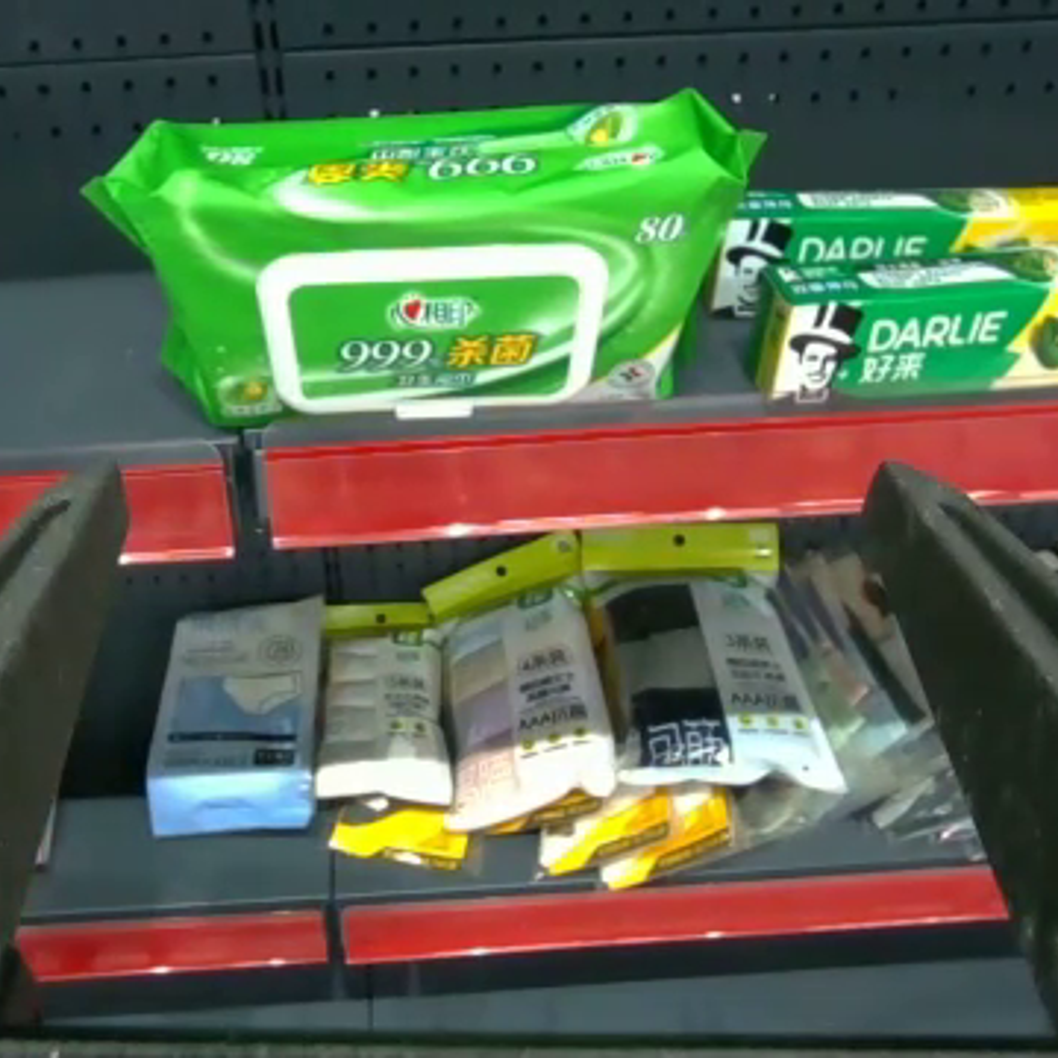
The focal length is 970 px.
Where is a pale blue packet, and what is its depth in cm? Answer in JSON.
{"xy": [233, 733], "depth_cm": 72.3}
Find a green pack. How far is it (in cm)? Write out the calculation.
Pixel: (424, 263)
Opposite edges: (158, 276), (716, 244)
Size in pixels = sqrt((716 - 158)^2 + (276 - 244)^2) = 559 px
Real size ≈ 18.5 cm
Depth = focal length * real size / size in pixels = 970 * 18.5 / 559 = 32.1 cm
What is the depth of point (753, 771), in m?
0.617
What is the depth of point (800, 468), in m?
0.377
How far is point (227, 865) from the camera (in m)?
0.700
